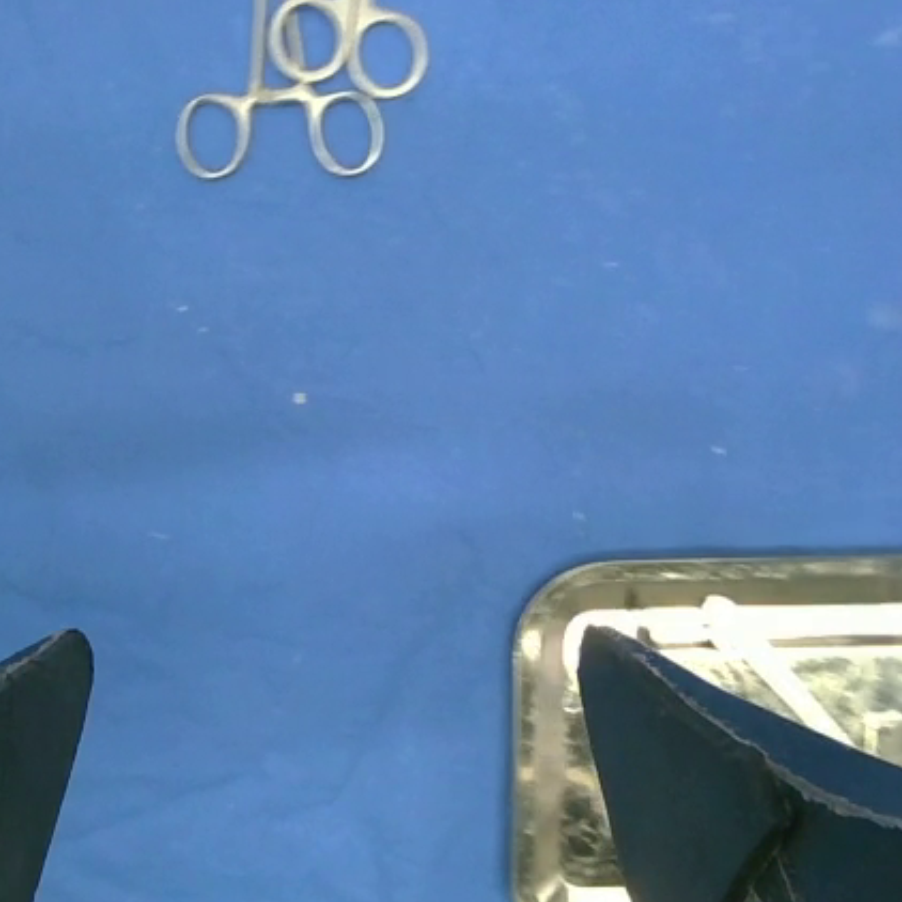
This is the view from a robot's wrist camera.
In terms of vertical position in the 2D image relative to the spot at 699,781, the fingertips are further up.
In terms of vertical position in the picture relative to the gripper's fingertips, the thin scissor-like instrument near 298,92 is further up.
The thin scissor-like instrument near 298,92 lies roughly 22.3 centimeters from the fingertips.
